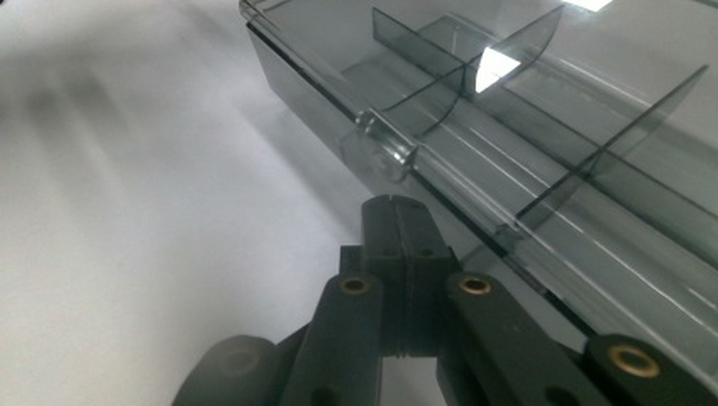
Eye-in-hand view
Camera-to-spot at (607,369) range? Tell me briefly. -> The camera is 0.050m from the spot at (607,369).
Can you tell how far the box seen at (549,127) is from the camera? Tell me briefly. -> 0.152m.
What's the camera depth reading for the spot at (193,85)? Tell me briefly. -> Approximately 0.198m.
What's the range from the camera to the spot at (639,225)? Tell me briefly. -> The camera is 0.124m from the spot at (639,225).
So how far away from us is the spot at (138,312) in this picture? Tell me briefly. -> It's roughly 0.128m from the lens.
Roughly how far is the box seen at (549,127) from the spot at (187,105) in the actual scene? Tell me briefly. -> The distance is about 0.173m.
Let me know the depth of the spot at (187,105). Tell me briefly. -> Maybe 0.189m.
